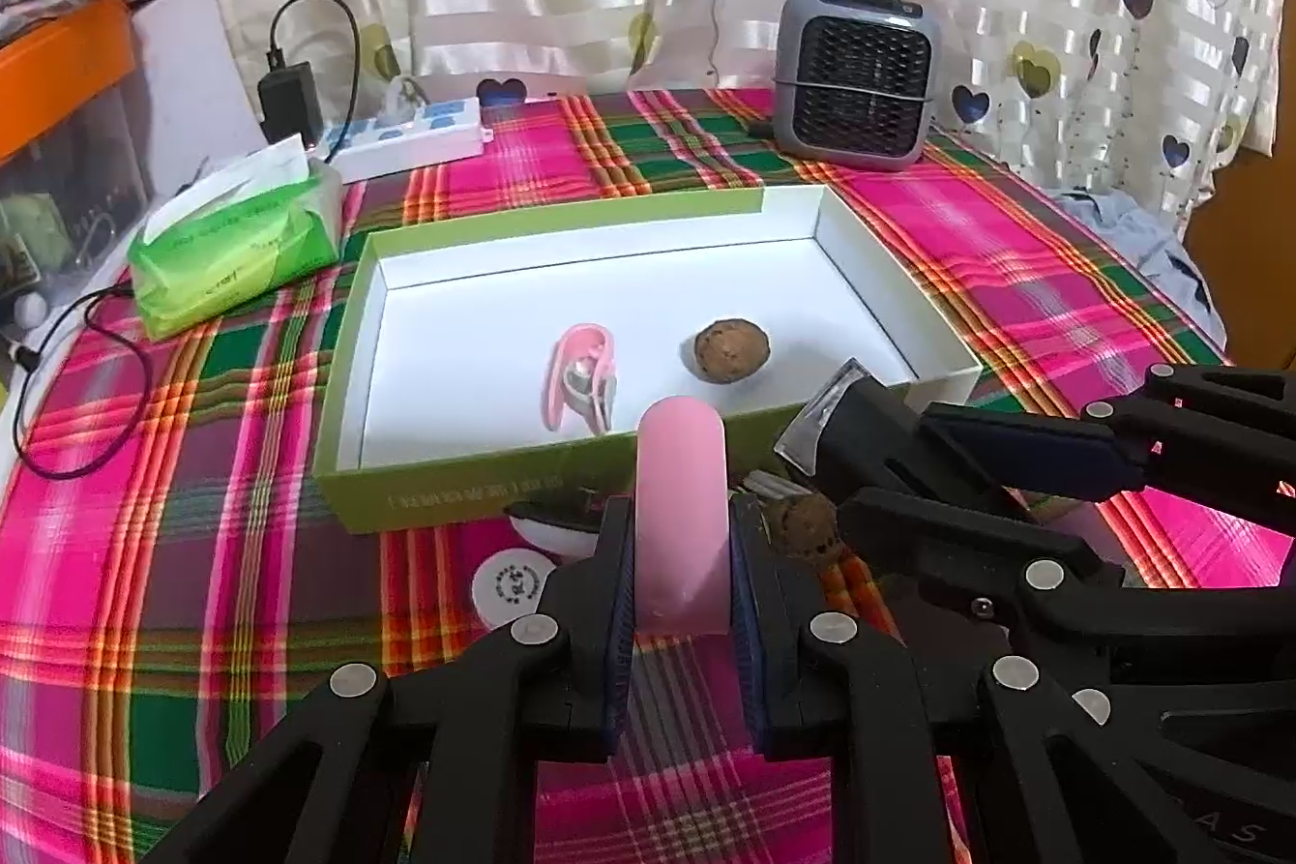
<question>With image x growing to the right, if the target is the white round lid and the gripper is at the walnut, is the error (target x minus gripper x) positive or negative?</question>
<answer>negative</answer>
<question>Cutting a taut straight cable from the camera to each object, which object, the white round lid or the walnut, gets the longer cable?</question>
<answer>the walnut</answer>
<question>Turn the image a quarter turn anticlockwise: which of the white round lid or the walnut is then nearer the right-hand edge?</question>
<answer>the white round lid</answer>
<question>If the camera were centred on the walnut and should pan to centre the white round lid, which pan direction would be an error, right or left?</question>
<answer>right</answer>
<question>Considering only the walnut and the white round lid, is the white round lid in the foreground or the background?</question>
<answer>the foreground</answer>
